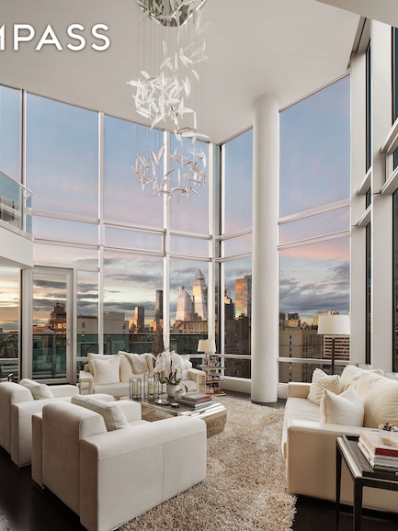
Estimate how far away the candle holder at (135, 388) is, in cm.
568.0
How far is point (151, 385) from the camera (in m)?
5.65
